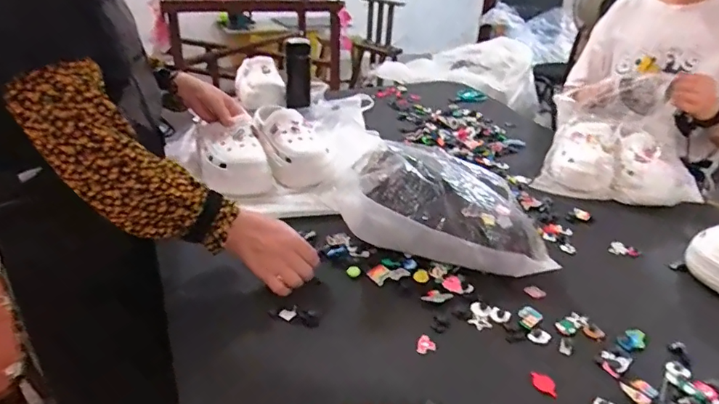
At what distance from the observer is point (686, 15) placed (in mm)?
1157

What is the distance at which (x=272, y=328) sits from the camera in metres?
0.62

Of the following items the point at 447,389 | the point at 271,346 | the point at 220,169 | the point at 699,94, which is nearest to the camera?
the point at 447,389

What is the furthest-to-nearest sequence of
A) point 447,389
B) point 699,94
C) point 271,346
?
point 699,94, point 271,346, point 447,389

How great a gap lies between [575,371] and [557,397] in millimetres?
49

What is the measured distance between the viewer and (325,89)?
4.503ft

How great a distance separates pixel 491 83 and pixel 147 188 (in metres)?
1.84

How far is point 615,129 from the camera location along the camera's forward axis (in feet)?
3.32

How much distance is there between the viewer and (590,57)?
132.4 centimetres

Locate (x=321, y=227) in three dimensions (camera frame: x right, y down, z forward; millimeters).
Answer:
(-63, 41, 798)

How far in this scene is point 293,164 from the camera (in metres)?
0.88

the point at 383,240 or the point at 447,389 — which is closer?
the point at 447,389

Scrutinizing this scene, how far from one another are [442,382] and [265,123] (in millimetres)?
602

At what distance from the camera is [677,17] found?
3.836ft

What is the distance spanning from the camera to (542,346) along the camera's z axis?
59.6cm

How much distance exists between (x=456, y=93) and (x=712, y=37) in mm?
626

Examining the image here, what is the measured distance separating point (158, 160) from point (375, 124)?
2.318ft

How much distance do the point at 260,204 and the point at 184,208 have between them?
25.1 cm

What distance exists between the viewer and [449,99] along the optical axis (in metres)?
1.41

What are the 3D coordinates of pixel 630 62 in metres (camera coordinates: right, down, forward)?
(0.696, -0.357, 1.241)

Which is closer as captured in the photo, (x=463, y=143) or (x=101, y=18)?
(x=101, y=18)

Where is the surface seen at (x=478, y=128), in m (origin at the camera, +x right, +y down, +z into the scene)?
(0.294, -0.183, 1.198)

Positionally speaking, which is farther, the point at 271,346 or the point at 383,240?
the point at 383,240
